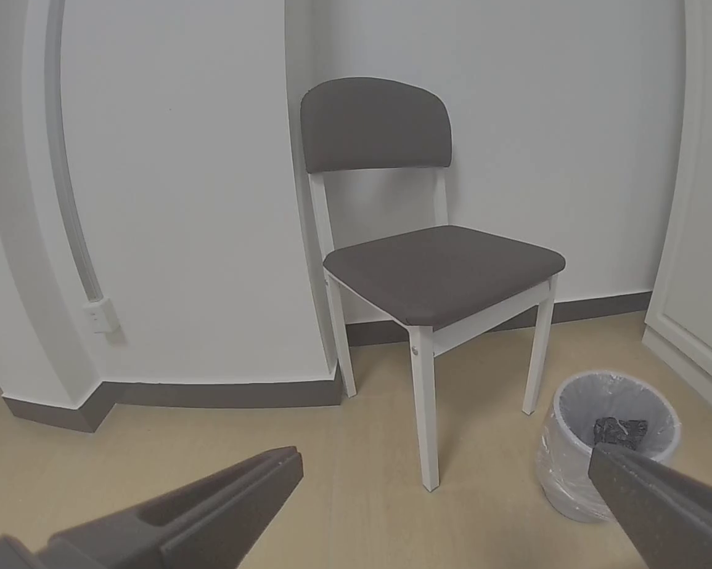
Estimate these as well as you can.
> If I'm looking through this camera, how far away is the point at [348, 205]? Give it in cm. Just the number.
93
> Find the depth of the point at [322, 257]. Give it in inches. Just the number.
29
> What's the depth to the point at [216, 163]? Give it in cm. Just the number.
65
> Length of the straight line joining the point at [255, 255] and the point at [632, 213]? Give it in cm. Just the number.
123
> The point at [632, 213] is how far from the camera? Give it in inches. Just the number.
34
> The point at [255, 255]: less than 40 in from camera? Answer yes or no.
Yes
